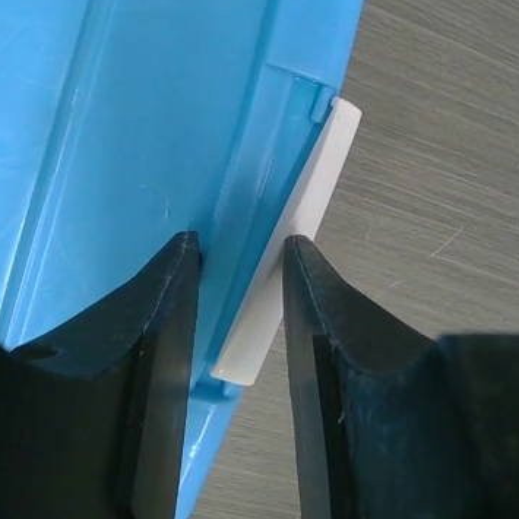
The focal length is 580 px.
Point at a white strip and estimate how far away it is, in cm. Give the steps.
Position in the image: (256, 323)
Endpoints: (231, 381), (351, 105)
Apparent size = √((351 - 231)² + (381 - 105)²) = 301 px
True size ≈ 7.9 cm
Depth = focal length · true size / apparent size = 580 · 7.9 / 301 = 15.2 cm
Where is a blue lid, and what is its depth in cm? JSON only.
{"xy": [110, 9], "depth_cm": 13.7}
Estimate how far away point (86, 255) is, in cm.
14.7
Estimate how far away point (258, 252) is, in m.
0.149
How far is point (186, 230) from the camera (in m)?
0.148
